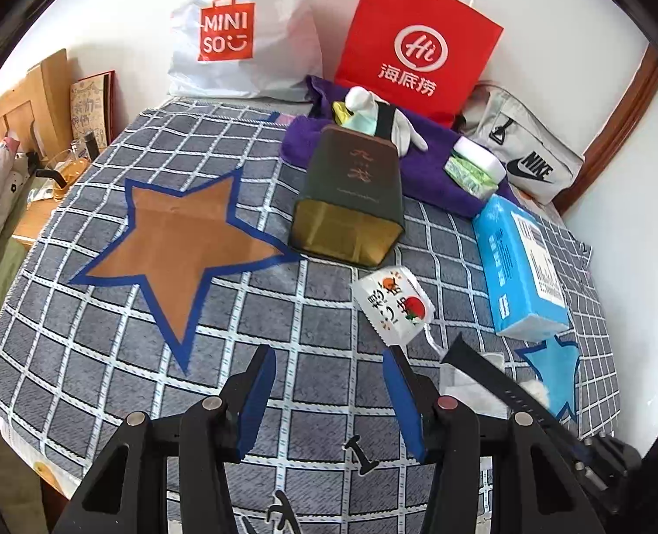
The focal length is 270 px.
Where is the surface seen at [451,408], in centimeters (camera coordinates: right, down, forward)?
(3.8, 4.3, 6.8)

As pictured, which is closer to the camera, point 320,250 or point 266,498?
point 266,498

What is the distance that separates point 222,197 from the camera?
23.0cm

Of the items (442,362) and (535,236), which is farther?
(535,236)

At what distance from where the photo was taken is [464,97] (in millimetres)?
355

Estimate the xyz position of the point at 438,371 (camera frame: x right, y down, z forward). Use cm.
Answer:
(8.8, 8.3, 19.2)

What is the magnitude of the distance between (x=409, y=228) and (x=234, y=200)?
177 mm

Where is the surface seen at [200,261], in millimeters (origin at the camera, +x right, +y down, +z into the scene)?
(-99, -6, 191)

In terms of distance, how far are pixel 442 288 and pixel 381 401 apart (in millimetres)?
126

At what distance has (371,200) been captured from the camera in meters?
0.18

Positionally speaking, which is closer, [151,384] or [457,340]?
[151,384]

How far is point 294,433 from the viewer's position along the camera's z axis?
14.4cm

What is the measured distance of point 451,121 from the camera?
0.41 m

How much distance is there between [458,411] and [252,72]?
41.9 centimetres

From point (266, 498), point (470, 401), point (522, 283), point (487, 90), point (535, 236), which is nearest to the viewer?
point (266, 498)

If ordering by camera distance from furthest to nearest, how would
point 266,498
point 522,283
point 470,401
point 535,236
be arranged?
point 535,236
point 522,283
point 470,401
point 266,498

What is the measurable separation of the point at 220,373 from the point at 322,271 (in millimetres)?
110

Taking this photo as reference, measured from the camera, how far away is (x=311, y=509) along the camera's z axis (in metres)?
0.12

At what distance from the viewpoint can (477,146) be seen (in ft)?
1.10

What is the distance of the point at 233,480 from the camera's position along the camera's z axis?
0.12 meters

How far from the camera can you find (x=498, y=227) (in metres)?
0.26

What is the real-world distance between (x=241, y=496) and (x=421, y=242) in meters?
0.27

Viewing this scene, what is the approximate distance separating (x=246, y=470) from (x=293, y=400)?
57 millimetres
